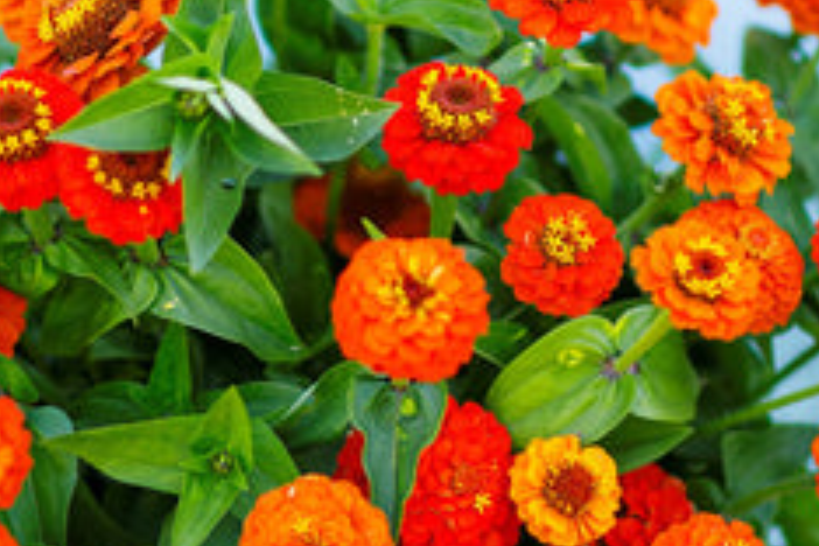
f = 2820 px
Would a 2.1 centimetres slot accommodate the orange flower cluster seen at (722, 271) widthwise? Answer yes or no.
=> No.
